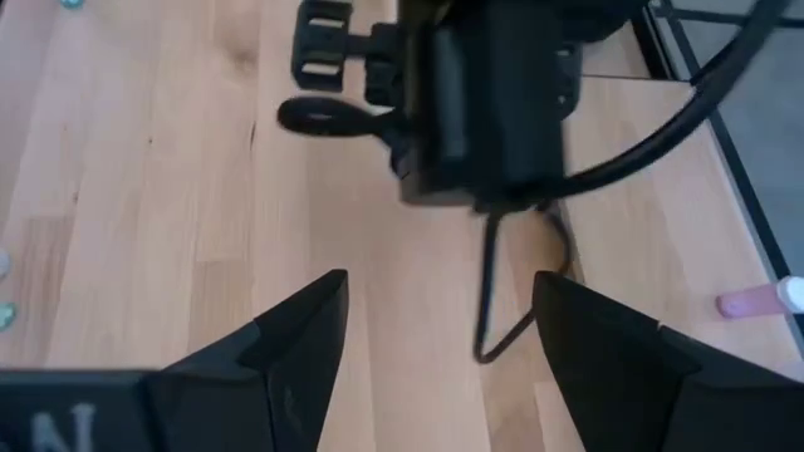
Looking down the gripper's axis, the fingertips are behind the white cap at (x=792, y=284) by 0.175 metres.
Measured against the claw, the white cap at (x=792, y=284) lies right.
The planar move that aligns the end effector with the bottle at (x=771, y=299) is 0.280 metres right and 0.111 metres down.
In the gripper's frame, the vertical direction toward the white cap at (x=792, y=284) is down.
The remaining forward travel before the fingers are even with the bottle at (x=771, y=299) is 0.181 metres.
